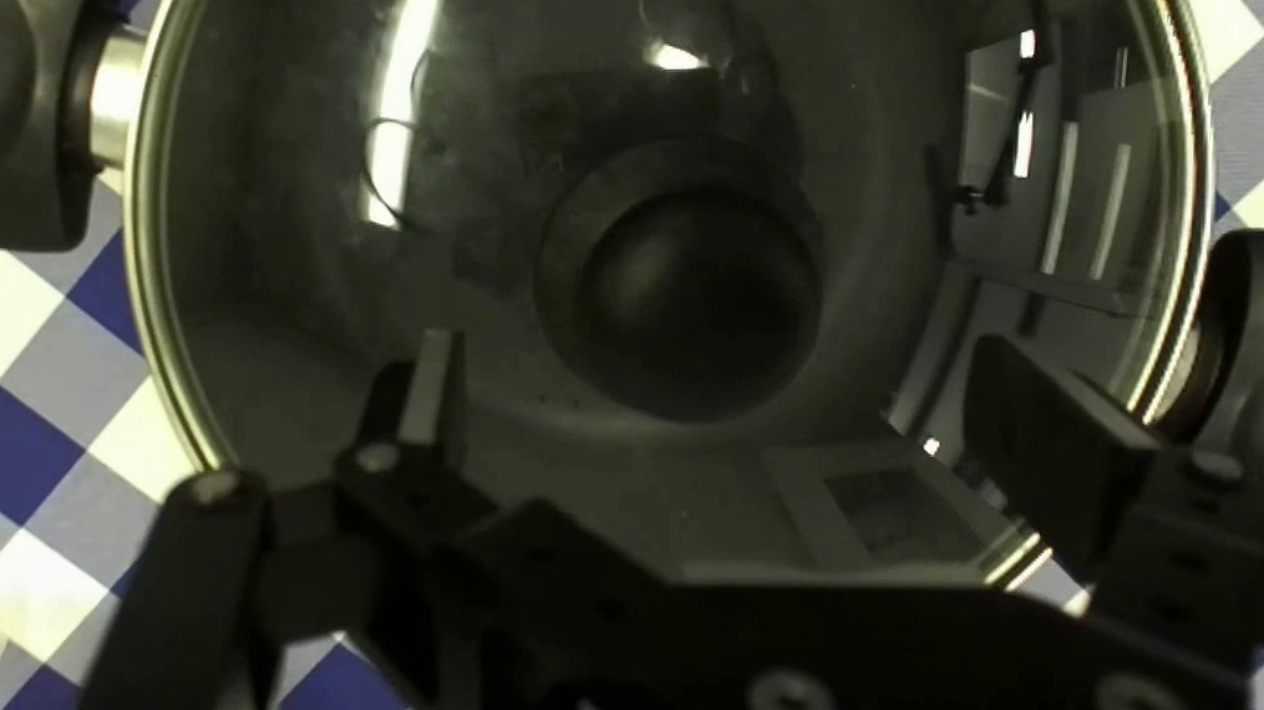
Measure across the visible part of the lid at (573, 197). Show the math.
Physical size ≈ 24.6 cm
Edge pixels: (135, 197), (1199, 197)
Size in the image = 1199 - 135 = 1064 px
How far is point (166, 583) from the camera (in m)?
0.092
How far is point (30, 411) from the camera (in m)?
0.344
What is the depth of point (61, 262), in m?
0.329
